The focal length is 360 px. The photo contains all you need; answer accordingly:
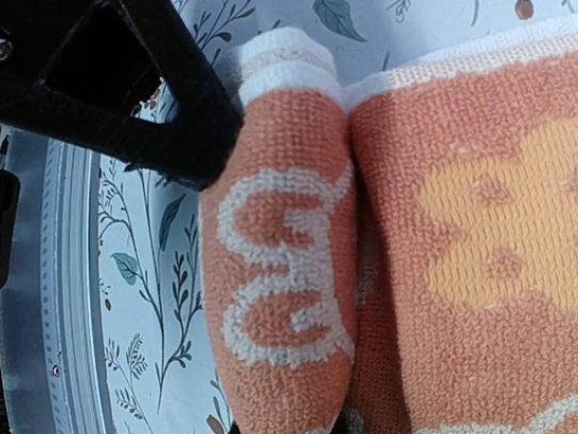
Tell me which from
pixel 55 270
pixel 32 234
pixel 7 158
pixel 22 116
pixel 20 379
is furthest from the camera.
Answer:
pixel 7 158

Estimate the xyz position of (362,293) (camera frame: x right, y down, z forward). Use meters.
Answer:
(0.018, 0.019, 0.088)

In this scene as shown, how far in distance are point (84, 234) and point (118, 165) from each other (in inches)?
2.38

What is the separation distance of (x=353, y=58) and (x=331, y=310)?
7.9 centimetres

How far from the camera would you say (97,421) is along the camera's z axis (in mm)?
190

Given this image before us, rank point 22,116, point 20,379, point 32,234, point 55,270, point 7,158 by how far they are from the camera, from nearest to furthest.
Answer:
point 22,116, point 55,270, point 32,234, point 20,379, point 7,158

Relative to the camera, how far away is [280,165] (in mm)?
71

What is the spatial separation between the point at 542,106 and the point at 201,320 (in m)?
0.133

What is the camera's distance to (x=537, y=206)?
0.066m

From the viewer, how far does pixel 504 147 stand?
7.0 cm

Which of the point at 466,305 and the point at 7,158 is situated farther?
the point at 7,158

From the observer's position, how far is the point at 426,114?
8.1 centimetres

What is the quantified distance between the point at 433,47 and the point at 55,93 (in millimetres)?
99

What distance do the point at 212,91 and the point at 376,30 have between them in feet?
0.207

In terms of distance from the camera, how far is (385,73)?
8.9cm

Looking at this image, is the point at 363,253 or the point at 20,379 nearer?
the point at 363,253

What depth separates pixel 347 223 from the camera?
81 millimetres

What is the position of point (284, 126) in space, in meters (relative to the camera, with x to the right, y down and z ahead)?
(-0.001, -0.019, 0.073)

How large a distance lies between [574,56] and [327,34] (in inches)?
3.15

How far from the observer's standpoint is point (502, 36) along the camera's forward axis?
75 millimetres

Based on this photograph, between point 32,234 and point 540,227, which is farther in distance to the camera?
point 32,234

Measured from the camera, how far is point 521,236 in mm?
68

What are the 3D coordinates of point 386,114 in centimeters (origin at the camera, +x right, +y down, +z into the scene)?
(2.4, -2.6, 8.6)
